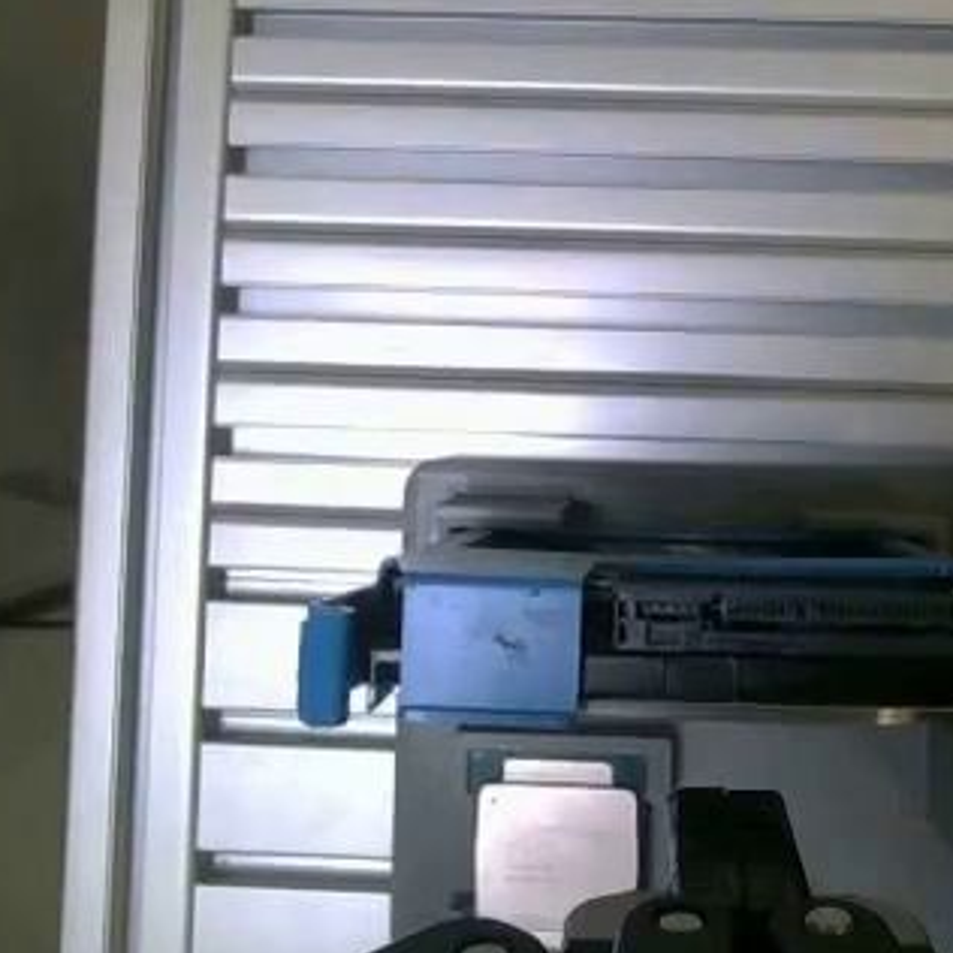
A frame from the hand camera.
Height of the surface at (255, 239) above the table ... 0 mm
